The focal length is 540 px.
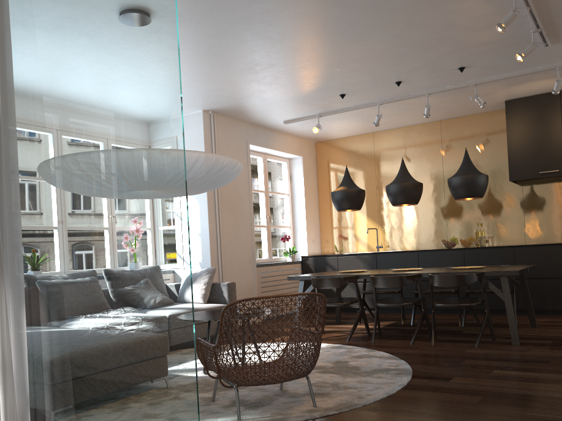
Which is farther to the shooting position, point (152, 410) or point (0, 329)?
point (152, 410)

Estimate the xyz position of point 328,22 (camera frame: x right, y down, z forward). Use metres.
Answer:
(0.38, -1.51, 4.51)

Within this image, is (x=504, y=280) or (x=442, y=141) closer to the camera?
(x=504, y=280)

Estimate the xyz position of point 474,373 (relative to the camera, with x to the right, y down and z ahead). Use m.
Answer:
(1.41, 1.18, 3.84)

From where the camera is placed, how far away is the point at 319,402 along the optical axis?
3276 millimetres

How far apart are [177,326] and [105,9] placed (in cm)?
151

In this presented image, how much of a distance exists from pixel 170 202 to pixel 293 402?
1.66 meters

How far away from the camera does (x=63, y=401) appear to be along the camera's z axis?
2.74 m

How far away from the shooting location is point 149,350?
2.41 meters

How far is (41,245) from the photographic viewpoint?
9.41ft

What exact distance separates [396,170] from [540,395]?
5.56 meters

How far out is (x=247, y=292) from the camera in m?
7.32

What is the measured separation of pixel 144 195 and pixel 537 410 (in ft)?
7.85

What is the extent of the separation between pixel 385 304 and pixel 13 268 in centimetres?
354

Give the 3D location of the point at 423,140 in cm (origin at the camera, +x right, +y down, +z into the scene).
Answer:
(214, -106, 825)

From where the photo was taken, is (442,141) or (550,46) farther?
(442,141)

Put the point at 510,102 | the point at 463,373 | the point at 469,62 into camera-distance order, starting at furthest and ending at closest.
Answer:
the point at 510,102 → the point at 469,62 → the point at 463,373

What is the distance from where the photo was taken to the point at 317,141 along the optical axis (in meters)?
9.17

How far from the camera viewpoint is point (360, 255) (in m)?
7.99

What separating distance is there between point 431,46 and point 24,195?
3806 mm

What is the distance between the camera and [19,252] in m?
2.81

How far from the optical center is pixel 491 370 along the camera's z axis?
3.90 metres

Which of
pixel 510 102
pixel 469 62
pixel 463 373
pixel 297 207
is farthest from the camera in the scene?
pixel 297 207
